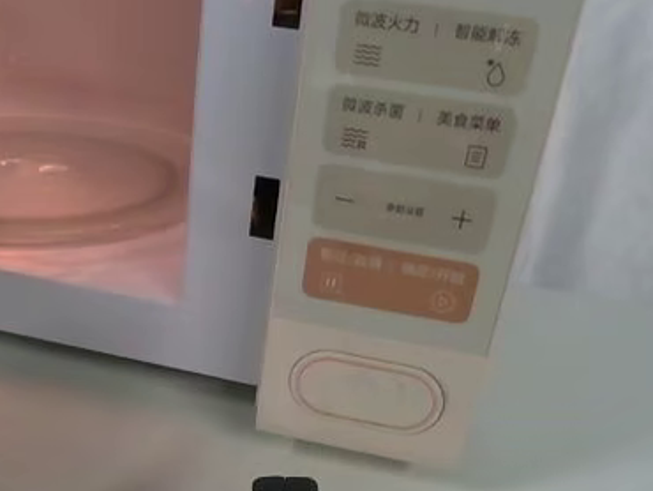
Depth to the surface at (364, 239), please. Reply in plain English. I'd say 10 inches.
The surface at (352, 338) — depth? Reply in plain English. It's 10 inches away.
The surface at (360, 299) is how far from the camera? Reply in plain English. I'd estimate 10 inches.
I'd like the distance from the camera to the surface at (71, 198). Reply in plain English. The camera is 15 inches from the surface at (71, 198).
